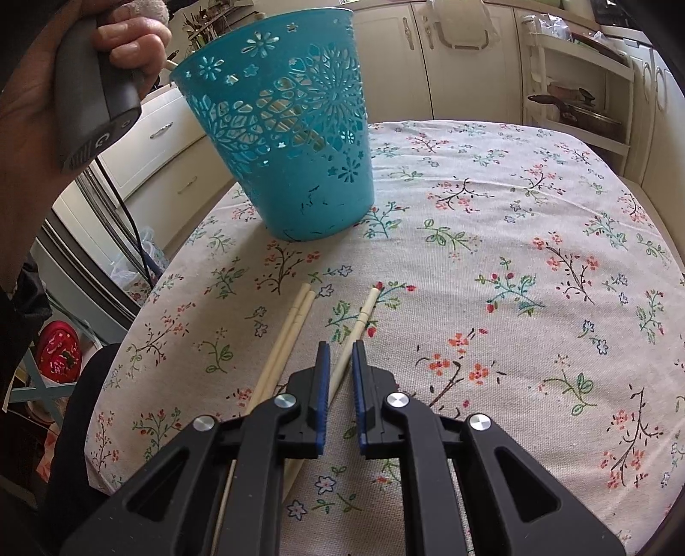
(1) If I'm looking through this camera, how far away is pixel 222,76? Report lengths in cm. A rough figure will do.
Solution: 9 centimetres
(2) Tell me the distance from the viewpoint to pixel 132,377. Report lengths in cm. A rough figure will do.
Solution: 15 centimetres
(3) how far away is pixel 329,251 from the camera in this shot
Report lengths in cm. A rough figure will do.
Solution: 19 centimetres
(4) Find the real distance, not the image one, between pixel 243,427 and pixel 329,251. Report lengths in cm. A rough figure will do.
Solution: 14 centimetres
(5) From where the camera stands, is pixel 281,453 or pixel 177,308 closer?
Solution: pixel 281,453
(6) What's the range from the camera to pixel 463,85? Report lengths in cm. A rough figure will do.
Solution: 68 centimetres
